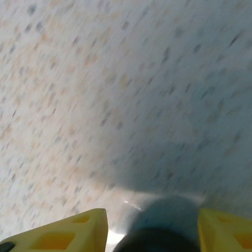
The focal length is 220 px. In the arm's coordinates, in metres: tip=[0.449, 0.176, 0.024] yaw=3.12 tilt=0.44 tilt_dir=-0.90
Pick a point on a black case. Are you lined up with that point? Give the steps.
Black case: pixel (156, 247)
Going straight down, the gripper lands at: (159, 207)
Gap right in the picture: about 0.002 m
Gap up in the picture: about -0.013 m
Picture right, in the arm's axes = (cos(yaw), sin(yaw)) = (cos(3.12), sin(3.12)) = (-1.000, 0.022)
Picture up, in the arm's axes = (-sin(yaw), cos(yaw)) = (-0.022, -1.000)
Move = gap right * picture right + gap up * picture up = 0.002 * (-1.000, 0.022) + (-0.013) * (-0.022, -1.000) = (-0.002, 0.013) m
Goal = tip + move = (0.449, 0.176) + (-0.002, 0.013) = (0.447, 0.189) m
Length of the move = sqrt((-0.002)^2 + 0.013^2) = 0.013 m
Lined up (within 0.02 m)? 0.013 < 0.02, so yes
